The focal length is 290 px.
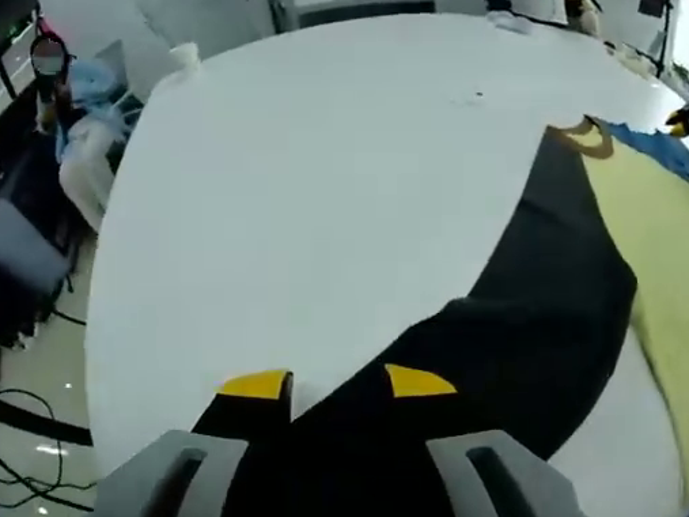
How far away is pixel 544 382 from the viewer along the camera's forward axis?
122mm

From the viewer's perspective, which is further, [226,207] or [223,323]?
[226,207]

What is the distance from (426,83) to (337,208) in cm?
24.8

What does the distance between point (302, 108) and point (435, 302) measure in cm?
26.9

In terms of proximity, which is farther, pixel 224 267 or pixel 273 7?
pixel 273 7

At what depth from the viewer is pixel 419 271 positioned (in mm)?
176

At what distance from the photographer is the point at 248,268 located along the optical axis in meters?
0.19

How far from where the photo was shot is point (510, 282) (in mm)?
159

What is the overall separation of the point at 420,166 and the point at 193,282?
20.0 centimetres

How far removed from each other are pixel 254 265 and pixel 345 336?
7.9 centimetres

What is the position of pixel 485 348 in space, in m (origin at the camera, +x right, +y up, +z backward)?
(0.077, -0.050, -0.140)

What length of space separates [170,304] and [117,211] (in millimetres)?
168

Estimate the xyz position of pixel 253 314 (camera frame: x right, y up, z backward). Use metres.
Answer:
(-0.056, -0.035, -0.170)

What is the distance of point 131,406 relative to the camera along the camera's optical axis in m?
0.14

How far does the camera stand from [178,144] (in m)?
0.30

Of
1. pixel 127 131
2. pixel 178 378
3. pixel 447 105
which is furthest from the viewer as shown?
pixel 127 131

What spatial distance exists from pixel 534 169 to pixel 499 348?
170mm

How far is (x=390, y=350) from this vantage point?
15.0 cm

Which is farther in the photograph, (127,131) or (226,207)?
(127,131)

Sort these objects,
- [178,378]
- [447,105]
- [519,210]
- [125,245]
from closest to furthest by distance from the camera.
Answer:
[178,378] → [519,210] → [125,245] → [447,105]

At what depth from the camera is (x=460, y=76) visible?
0.33m

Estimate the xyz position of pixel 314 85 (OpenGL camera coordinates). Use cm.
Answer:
(-4.0, 23.6, -34.4)

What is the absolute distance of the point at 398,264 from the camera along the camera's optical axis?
180 mm
